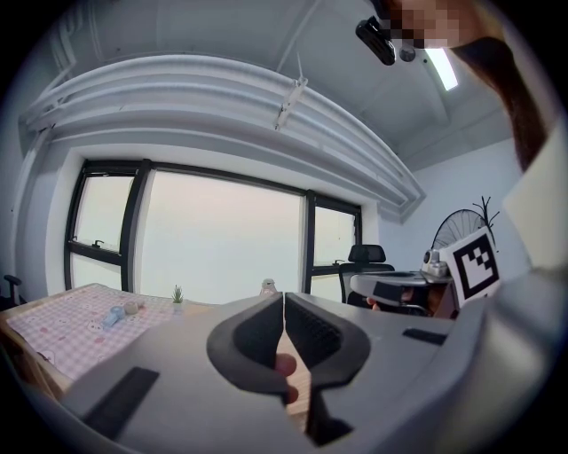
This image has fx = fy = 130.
how far away is point (279, 212) from the camera in this shot
[centimeters]
=> about 138.2 cm
From this vantage point, how far off is point (241, 239), in centimeters?
=> about 118.8 cm
From where the camera is, is point (172, 181) the more distant one compared to point (335, 243)? Answer yes or no.
=> no
